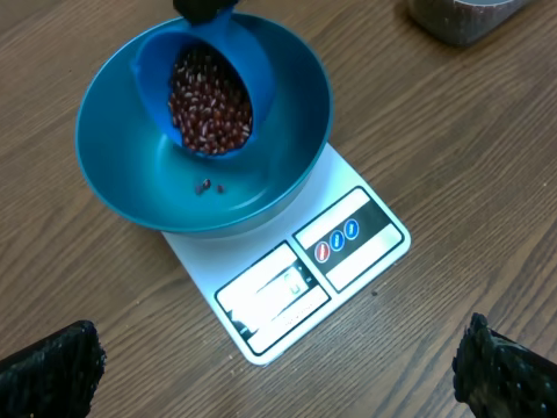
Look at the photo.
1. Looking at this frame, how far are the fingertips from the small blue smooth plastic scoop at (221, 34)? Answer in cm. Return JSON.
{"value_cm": 20}
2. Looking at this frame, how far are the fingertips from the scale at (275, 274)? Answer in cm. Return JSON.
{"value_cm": 19}
